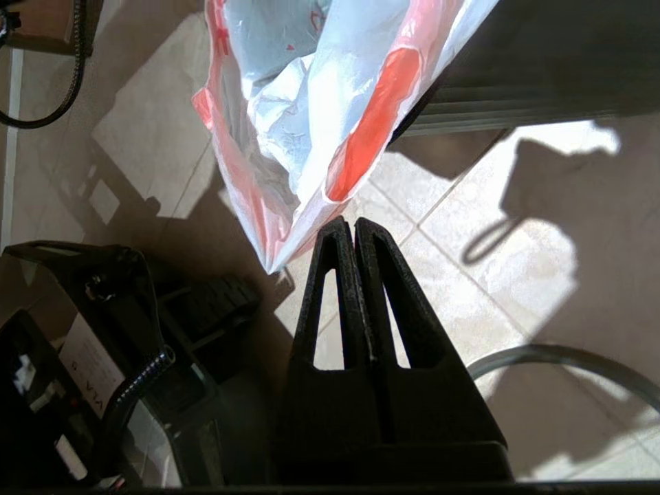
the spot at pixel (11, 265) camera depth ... 20 inches
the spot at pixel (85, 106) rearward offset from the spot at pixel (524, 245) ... 13 inches
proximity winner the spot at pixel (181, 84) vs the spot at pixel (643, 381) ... the spot at pixel (643, 381)
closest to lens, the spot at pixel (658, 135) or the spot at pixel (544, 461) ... the spot at pixel (658, 135)
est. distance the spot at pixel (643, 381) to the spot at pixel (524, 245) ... 6 inches
